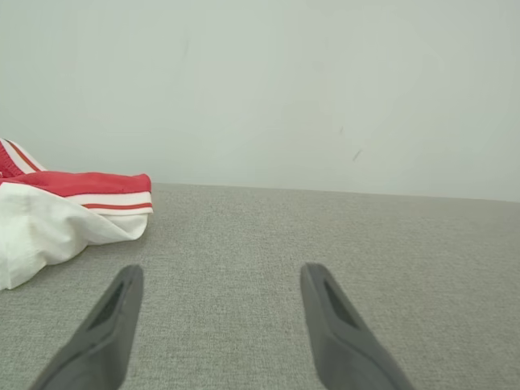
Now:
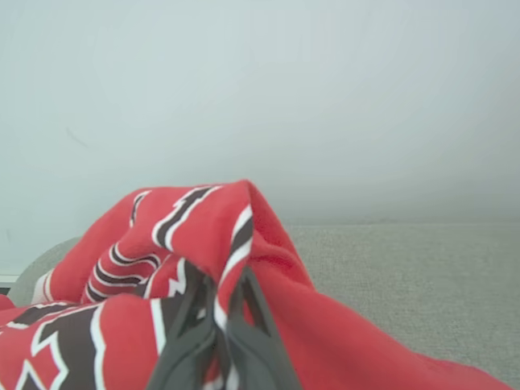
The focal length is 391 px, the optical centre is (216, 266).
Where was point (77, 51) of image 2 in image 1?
[7, 47]
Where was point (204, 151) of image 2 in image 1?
[93, 139]
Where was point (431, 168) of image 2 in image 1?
[262, 173]
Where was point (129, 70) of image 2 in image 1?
[42, 67]
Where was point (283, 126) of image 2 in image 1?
[153, 126]
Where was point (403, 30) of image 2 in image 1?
[228, 64]
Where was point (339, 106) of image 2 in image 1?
[191, 115]
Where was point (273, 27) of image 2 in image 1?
[144, 51]
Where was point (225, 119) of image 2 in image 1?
[111, 115]
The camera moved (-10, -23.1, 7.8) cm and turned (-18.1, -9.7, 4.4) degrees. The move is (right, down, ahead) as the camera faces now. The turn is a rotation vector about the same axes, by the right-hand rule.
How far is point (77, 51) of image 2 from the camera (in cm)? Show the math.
In image 1: (7, 47)
Lens distortion: too large to triangulate
Estimated depth ≈ 38.4 cm
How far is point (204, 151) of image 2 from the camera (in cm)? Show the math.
In image 1: (93, 139)
Lens distortion: small
Corrected for the turn = (93, 139) rotated by (18.1, 9.7, -4.4) degrees = (134, 0)
Shift in y = 0 - 151 = -151 px
Pixels from centre = 0 - 266 = -266 px
Depth = (focal length · move down - pixels from centre · move ahead) / shift = (391 · (-23.1) - (-266) · 7.8) / (-151) = (-9032.1 - (-2074.8)) / (-151) = -6957.3 / (-151) = 46.1 cm
